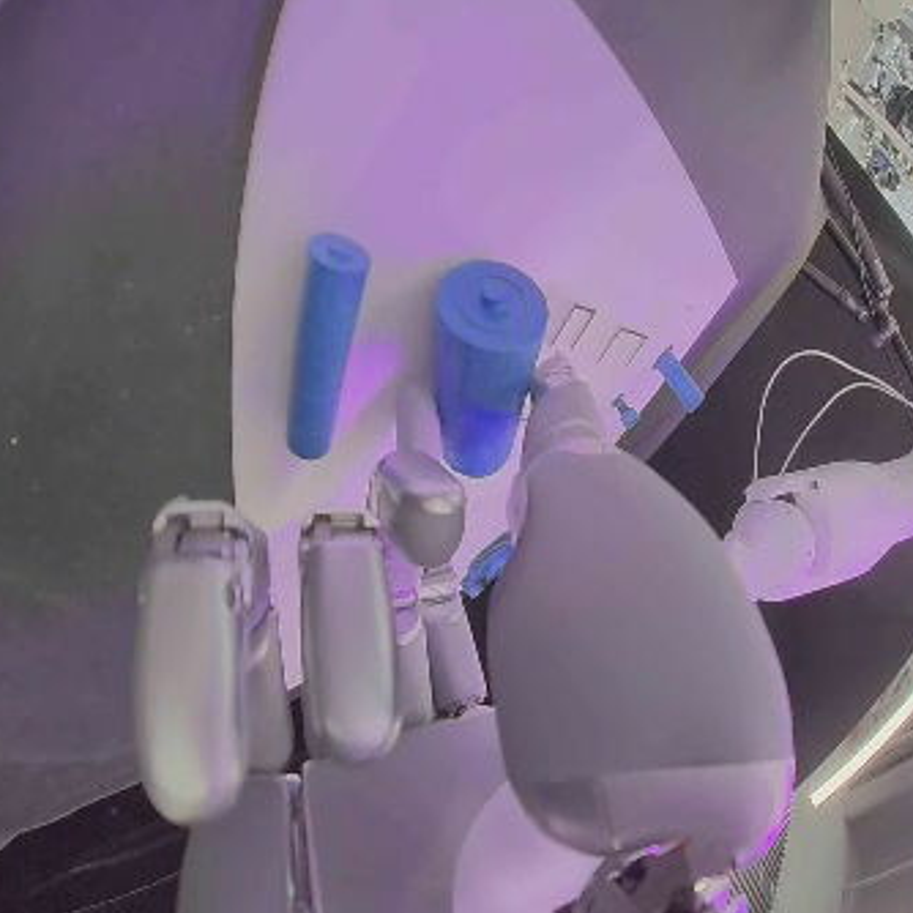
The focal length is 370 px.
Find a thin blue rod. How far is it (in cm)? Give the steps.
Position in the image: (326, 343)
Edges: (312, 456), (341, 237)
Size in the image = √((341 − 312)² + (456 − 237)²) = 221 px
Real size ≈ 4.9 cm
Depth = focal length × real size / size in the image = 370 × 4.9 / 221 = 8.2 cm
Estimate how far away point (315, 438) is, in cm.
9.5
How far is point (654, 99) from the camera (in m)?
0.10
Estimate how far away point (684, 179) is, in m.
0.14
